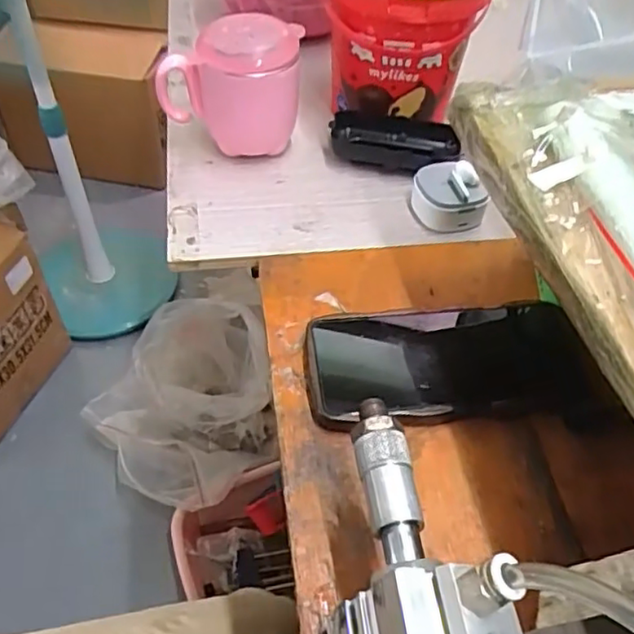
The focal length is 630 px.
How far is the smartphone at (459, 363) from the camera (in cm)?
38.3
